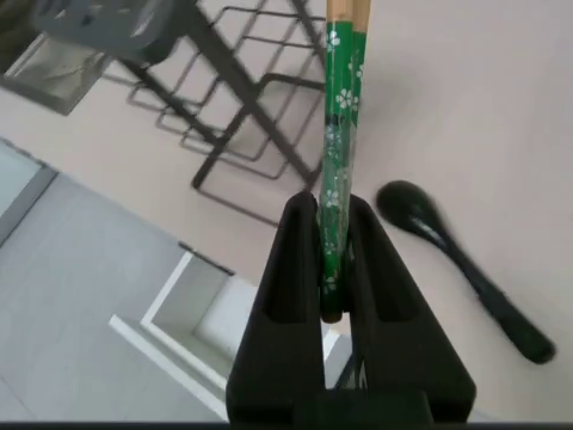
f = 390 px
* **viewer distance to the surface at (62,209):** 168 centimeters
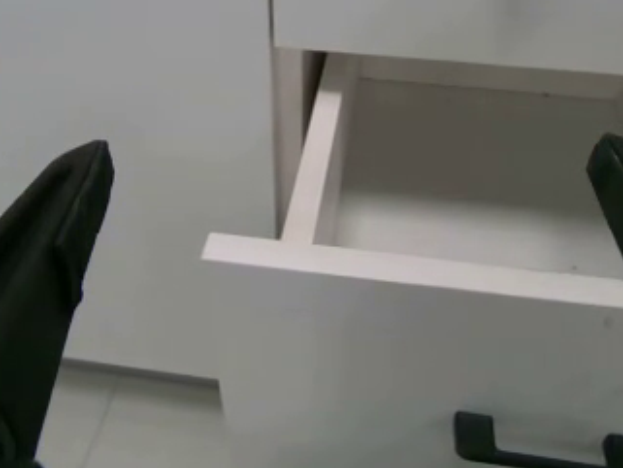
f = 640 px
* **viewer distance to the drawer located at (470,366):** 33 centimeters
